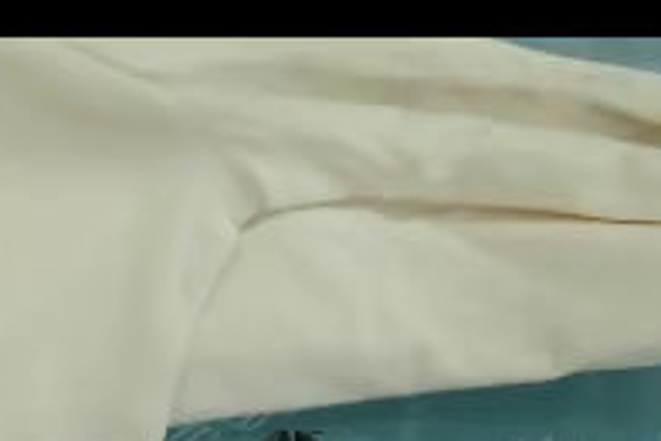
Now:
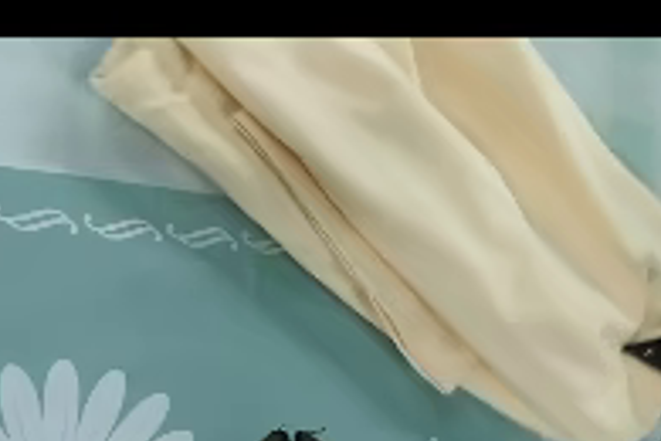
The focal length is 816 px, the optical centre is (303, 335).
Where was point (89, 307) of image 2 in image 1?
out of view
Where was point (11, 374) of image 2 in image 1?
out of view
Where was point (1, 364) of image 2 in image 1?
out of view
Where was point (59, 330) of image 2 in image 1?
out of view
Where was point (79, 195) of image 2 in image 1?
out of view
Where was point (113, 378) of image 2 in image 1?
out of view
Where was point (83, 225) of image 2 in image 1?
out of view
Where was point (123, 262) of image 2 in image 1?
out of view
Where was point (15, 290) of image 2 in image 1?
out of view
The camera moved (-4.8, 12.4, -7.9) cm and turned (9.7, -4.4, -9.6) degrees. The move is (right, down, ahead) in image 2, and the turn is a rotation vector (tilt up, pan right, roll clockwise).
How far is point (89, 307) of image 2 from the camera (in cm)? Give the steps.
Same point in image 1: out of view, so can't triangulate
Estimated depth ≈ 32.1 cm
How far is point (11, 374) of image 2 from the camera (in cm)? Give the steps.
Same point in image 1: out of view, so can't triangulate
Estimated depth ≈ 30.5 cm
